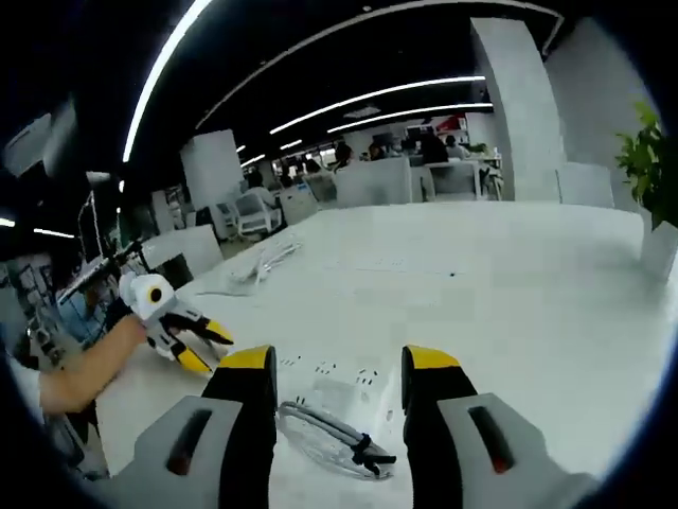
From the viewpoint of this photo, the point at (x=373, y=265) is forty-eight centimetres away.
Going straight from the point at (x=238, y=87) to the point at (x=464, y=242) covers three hundred ninety-three centimetres.
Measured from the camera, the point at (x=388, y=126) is four hundred forty-six centimetres away.
